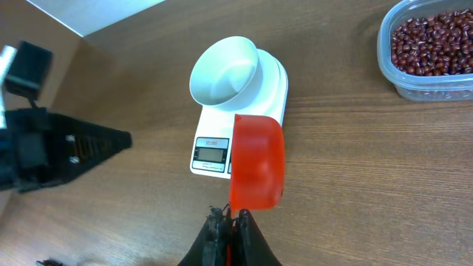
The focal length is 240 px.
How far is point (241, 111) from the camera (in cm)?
37.1
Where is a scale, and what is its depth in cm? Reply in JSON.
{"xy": [211, 157], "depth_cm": 39.7}
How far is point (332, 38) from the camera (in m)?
0.383
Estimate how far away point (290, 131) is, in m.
0.362
